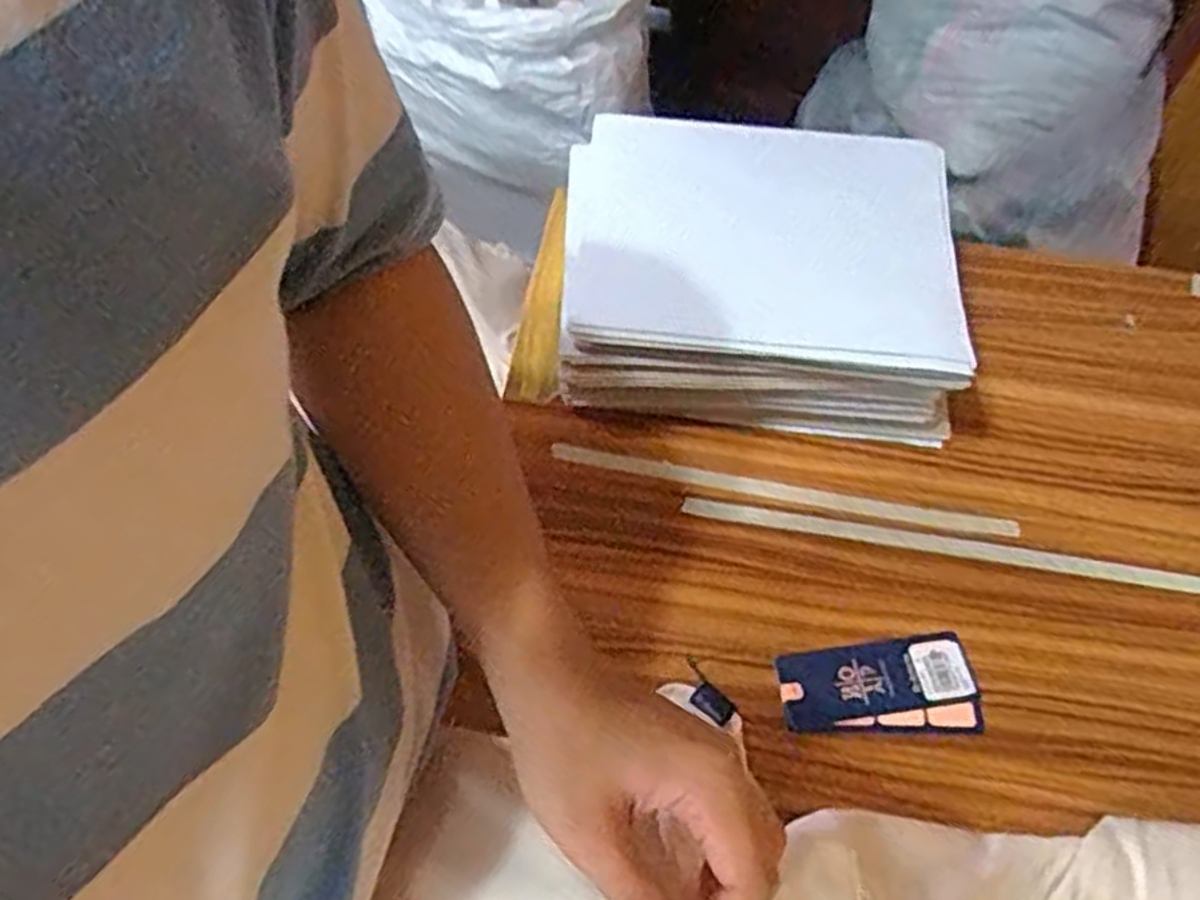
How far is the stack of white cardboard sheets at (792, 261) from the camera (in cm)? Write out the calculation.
Endpoints: (561, 295), (962, 295)
Physical span ~ 28.9 cm
Span in pixels = 962 - 561 = 401 px
Focal length ~ 890 px
Depth = focal length * physical span / span in pixels = 890 * 28.9 / 401 = 64.1 cm
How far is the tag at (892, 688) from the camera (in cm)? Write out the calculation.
Endpoints: (782, 705), (977, 680)
Physical span ~ 11.8 cm
Span in pixels = sqrt((977 - 782)**2 + (705 - 680)**2) = 197 px
Depth = focal length * physical span / span in pixels = 890 * 11.8 / 197 = 53.3 cm
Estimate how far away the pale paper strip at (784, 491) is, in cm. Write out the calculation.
Endpoints: (552, 451), (1020, 534)
Physical span ~ 32.3 cm
Span in pixels = sqrt((1020 - 552)**2 + (534 - 451)**2) = 475 px
Depth = focal length * physical span / span in pixels = 890 * 32.3 / 475 = 60.5 cm
